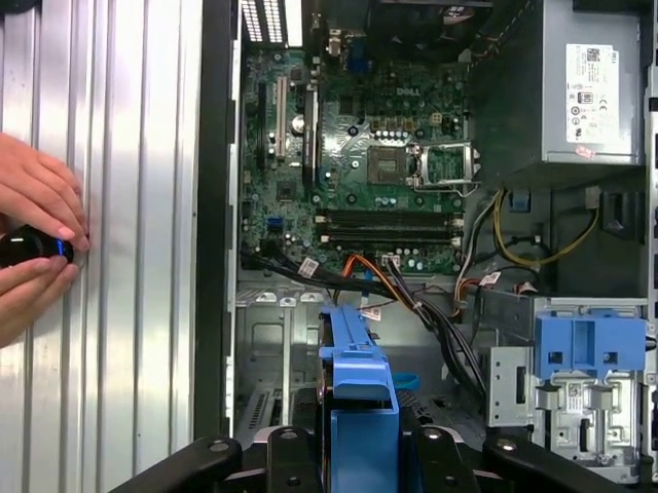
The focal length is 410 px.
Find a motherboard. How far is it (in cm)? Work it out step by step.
Position in the image: (355, 154)
Edge pixels: (347, 254), (359, 70)
Apparent size = √((359 - 347)² + (254 - 70)²) = 184 px
Actual size ≈ 20.4 cm
Distance from the camera = focal length × actual size / apparent size = 410 × 20.4 / 184 = 45.5 cm
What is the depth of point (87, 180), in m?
0.453
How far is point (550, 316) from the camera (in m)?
0.305
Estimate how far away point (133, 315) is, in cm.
45.3
